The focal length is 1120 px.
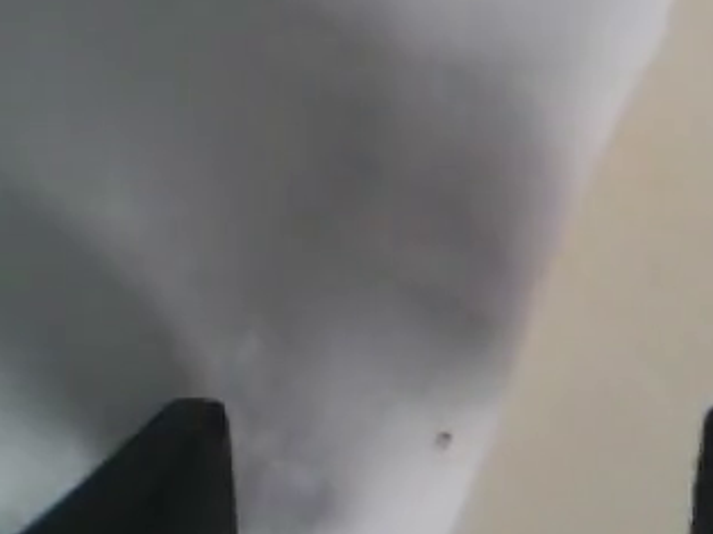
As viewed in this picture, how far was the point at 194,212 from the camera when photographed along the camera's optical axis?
150 mm

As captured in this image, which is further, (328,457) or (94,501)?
(328,457)

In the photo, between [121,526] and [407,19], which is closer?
[121,526]

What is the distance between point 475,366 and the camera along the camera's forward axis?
163 mm

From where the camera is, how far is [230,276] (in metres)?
0.152

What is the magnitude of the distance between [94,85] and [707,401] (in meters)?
0.095

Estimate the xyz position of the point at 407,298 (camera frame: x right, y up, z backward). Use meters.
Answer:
(0.007, -0.004, -0.158)

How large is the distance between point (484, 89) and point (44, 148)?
5.8 centimetres

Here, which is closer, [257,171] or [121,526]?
[121,526]

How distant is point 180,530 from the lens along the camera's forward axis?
9.9 cm

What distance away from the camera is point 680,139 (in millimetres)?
150

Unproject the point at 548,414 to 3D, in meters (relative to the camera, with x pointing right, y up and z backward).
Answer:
(0.028, -0.022, -0.164)

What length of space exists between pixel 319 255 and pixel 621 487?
0.185ft

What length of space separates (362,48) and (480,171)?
0.024 meters

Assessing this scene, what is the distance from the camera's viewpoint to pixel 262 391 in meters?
0.157

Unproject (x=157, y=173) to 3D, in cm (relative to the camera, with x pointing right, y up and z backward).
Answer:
(-2.6, 1.2, -14.8)

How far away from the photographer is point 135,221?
5.87 inches

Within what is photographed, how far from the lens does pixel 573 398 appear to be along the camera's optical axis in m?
0.162

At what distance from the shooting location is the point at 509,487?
168 millimetres
